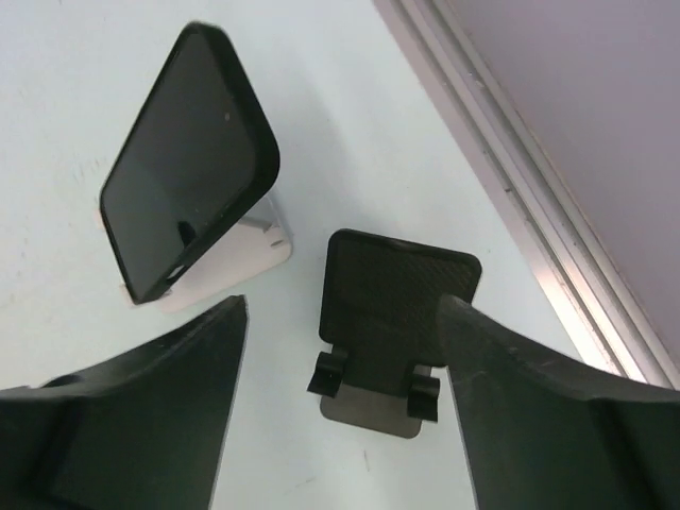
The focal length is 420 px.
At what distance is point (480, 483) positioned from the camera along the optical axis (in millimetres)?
107

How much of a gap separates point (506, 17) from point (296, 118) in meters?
0.18

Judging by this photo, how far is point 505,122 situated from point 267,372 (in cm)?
27.8

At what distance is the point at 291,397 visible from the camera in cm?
29.6

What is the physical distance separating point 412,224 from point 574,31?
0.16 meters

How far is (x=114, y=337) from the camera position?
314 mm

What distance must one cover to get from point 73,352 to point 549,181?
0.41 metres

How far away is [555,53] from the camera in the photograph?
0.28 m

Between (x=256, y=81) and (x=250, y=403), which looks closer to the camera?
(x=250, y=403)

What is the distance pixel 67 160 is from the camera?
0.34m

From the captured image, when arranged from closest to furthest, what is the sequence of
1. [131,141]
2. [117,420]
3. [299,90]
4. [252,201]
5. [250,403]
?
[117,420] → [252,201] → [131,141] → [250,403] → [299,90]

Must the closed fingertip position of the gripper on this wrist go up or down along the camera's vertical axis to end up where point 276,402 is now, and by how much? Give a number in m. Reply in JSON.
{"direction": "down", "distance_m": 0.086}

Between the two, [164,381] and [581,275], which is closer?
[164,381]

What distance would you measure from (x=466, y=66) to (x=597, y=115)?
128 mm

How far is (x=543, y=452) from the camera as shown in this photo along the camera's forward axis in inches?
2.85

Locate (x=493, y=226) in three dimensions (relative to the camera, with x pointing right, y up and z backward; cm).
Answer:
(10.9, 2.3, -30.5)

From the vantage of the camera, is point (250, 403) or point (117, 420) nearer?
point (117, 420)

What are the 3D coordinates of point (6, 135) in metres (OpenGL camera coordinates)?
(-0.288, 0.105, -0.351)

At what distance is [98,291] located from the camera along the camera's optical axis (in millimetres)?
321

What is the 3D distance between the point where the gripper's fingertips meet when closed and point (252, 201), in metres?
0.06

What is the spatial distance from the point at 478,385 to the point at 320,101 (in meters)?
0.28

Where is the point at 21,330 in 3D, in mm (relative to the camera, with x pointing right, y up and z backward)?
(-252, -57, -320)

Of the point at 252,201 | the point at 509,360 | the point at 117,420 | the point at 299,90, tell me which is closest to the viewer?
the point at 117,420

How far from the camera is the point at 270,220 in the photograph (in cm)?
29.4

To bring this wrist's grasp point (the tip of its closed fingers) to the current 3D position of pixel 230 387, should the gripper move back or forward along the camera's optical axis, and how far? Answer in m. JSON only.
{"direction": "back", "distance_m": 0.018}

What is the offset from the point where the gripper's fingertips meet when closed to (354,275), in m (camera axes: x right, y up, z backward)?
(0.006, 0.009, -0.046)

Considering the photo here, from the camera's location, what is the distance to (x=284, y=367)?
0.30 metres
